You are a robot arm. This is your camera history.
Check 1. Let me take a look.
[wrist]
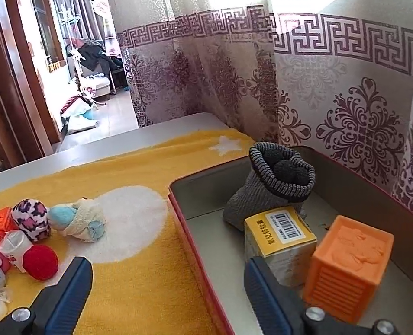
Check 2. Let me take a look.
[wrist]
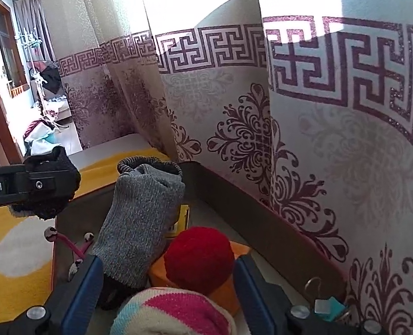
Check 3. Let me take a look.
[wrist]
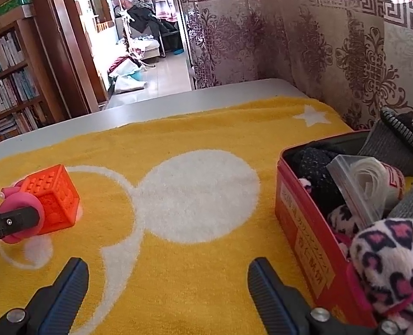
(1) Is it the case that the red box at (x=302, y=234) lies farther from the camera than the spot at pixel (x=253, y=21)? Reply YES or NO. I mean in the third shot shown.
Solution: NO
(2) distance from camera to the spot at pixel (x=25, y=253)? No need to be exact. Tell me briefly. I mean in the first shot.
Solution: Roughly 225 mm from the viewpoint.
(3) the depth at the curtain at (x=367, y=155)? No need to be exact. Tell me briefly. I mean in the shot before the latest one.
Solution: It's about 128 mm away.
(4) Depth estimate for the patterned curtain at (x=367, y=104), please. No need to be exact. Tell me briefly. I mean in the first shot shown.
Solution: 276 mm, roughly.
